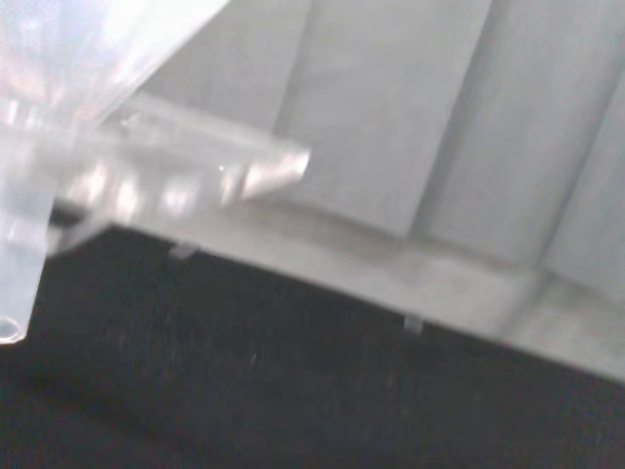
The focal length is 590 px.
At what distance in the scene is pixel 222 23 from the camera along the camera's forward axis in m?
0.899

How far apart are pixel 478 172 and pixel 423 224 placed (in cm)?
11.4

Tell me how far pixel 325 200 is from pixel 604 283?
0.446 m

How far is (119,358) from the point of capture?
39.5cm

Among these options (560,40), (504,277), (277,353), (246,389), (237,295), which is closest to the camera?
(246,389)

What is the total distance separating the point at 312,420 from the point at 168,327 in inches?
5.36

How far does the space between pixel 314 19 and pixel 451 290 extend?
47.7 cm

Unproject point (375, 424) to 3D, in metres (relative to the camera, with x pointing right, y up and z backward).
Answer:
(0.040, -0.127, -0.402)

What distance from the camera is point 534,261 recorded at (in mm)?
945

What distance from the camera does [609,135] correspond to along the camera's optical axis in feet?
2.879

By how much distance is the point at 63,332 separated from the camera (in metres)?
0.407

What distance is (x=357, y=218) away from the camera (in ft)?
3.060

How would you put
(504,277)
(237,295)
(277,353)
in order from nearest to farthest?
(277,353), (237,295), (504,277)

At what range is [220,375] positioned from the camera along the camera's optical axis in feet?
1.337

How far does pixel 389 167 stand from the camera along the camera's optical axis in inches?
35.65

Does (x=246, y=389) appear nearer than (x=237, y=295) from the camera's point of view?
Yes

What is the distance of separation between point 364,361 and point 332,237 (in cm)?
50.8

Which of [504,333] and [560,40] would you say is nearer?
[560,40]

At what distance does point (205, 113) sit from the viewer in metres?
0.938

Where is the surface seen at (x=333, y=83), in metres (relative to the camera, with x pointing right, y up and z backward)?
(0.027, 0.227, -0.892)

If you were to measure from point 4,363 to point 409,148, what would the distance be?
26.02 inches

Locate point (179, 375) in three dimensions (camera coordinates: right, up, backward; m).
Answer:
(-0.089, -0.092, -0.394)

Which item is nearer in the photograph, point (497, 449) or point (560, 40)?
point (497, 449)
